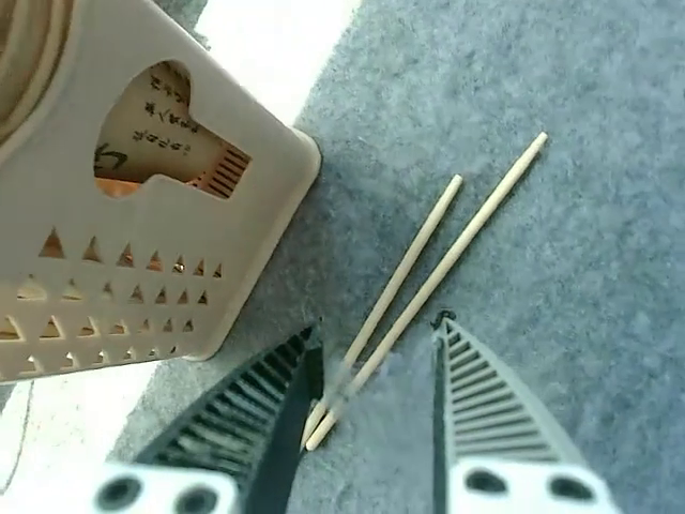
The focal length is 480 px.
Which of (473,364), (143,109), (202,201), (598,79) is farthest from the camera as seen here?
(598,79)

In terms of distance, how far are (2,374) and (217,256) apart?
0.098 meters

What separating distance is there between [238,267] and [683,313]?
0.204 meters

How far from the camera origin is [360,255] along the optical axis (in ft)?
0.828

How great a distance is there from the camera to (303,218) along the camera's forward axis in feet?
0.876

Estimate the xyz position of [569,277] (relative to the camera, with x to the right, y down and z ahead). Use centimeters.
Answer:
(10.2, 1.0, 21.8)

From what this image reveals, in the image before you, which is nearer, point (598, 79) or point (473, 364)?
point (473, 364)

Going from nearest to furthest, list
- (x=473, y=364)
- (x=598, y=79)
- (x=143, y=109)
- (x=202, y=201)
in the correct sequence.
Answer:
1. (x=473, y=364)
2. (x=143, y=109)
3. (x=202, y=201)
4. (x=598, y=79)

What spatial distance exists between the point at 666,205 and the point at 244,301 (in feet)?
0.687

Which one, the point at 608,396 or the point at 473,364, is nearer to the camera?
the point at 473,364

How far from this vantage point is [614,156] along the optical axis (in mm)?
218

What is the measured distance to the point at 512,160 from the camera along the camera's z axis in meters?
0.233

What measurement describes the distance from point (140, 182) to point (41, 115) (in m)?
0.052

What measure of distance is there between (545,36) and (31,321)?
0.250m

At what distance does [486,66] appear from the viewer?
244 millimetres

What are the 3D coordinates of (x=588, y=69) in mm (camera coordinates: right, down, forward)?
(115, -88, 227)

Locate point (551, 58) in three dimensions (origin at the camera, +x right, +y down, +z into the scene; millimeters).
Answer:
(101, -95, 234)

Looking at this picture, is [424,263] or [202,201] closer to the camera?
[202,201]

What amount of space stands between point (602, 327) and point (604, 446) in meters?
0.050

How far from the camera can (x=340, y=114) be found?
0.879ft

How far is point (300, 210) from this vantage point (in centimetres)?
26.8

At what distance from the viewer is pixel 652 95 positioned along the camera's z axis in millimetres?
217

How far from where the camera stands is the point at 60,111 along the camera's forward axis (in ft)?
0.425
